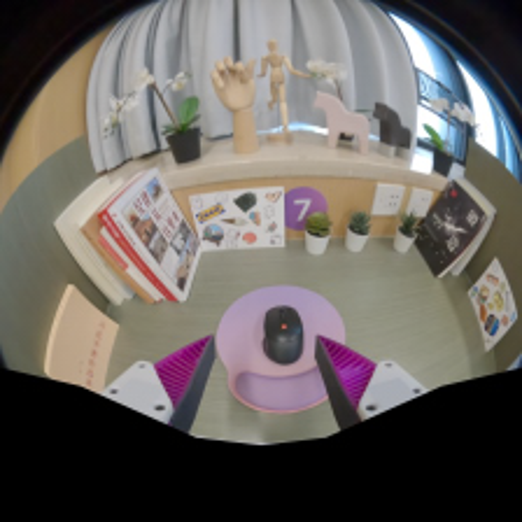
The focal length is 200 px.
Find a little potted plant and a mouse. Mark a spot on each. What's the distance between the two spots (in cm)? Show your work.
Little potted plant: at (357, 231), depth ≈ 44.4 cm
Mouse: at (283, 325), depth ≈ 31.1 cm
Difference across the image ≈ 25.8 cm
Depth difference = 44.4 − 31.1 = 13.3 cm
Total distance = √(difference across the image² + depth difference²) = √(25.8² + 13.3²) = 29.0 cm
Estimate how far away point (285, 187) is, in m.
0.421
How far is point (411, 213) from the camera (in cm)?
39.7
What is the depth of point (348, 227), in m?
0.454
